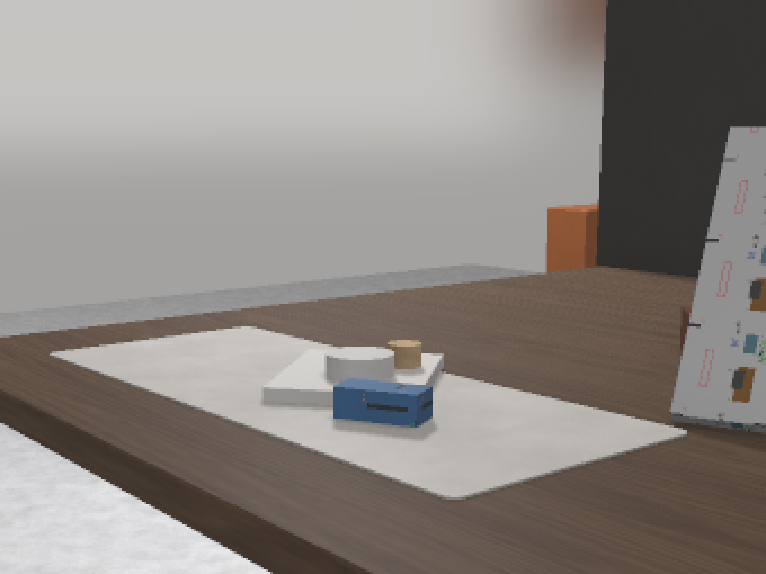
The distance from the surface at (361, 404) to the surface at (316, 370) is 12.4 centimetres.
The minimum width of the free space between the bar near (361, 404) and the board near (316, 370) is 0.7 centimetres.
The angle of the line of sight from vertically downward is 82 deg.
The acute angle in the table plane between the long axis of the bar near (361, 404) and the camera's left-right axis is 23 deg.
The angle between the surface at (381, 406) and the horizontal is 90 deg.
